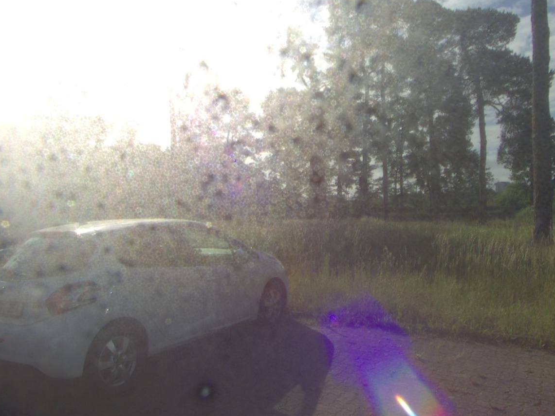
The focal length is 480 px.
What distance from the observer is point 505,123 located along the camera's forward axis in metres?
43.9

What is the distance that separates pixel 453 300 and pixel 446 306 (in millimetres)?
120

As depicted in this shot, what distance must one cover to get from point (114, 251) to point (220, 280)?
4.45 ft

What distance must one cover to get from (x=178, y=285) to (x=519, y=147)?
42392 millimetres

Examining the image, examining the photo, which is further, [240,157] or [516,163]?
[240,157]

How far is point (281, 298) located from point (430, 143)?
51.5m

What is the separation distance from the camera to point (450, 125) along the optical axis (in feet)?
157

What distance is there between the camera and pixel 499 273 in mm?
7452

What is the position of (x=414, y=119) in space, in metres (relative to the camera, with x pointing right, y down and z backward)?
(13.34, -8.26, -46.95)

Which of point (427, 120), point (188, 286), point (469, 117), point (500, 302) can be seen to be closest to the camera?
point (188, 286)

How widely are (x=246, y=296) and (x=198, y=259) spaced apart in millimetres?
924

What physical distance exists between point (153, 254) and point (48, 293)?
99 centimetres

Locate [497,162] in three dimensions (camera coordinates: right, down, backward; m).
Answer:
(20.00, -3.98, -43.52)

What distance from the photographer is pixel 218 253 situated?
5.47 metres

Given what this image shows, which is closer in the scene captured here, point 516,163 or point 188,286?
point 188,286

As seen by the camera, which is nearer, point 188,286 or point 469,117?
point 188,286

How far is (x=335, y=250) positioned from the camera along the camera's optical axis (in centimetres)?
1112

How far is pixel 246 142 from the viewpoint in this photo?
2282 inches

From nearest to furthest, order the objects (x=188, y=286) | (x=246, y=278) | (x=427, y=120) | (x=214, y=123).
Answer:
1. (x=188, y=286)
2. (x=246, y=278)
3. (x=427, y=120)
4. (x=214, y=123)

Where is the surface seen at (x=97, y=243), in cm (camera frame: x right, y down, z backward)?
(-159, 30, -419)

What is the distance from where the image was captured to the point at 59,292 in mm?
3934

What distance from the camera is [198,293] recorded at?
496cm

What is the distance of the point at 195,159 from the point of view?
62.5m
